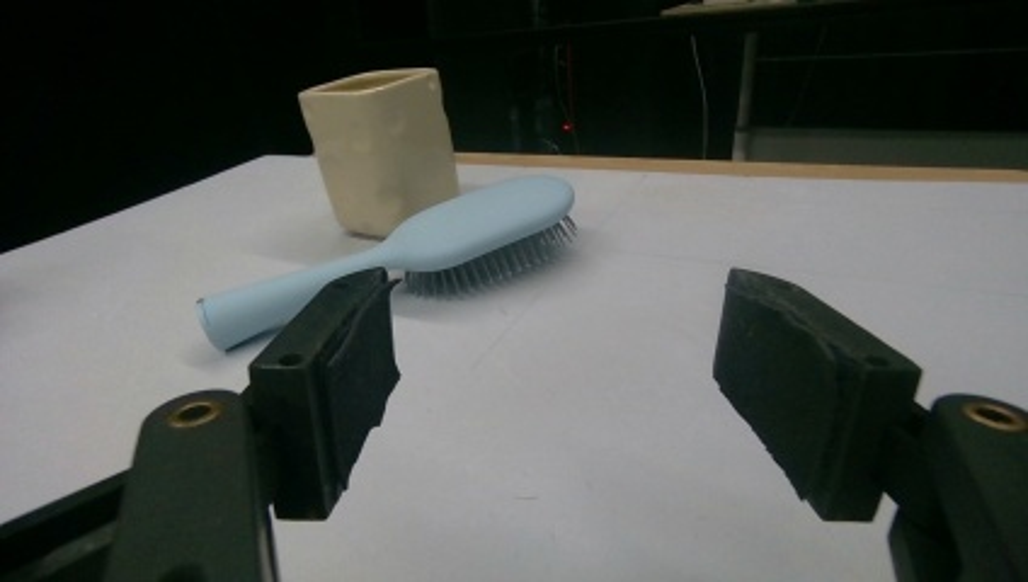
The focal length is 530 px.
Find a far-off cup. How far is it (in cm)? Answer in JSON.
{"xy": [377, 122], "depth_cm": 33.8}
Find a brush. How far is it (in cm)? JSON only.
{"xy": [486, 236], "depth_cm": 28.8}
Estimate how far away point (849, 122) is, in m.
1.48
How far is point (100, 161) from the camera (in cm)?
85.6
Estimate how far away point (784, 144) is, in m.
1.52
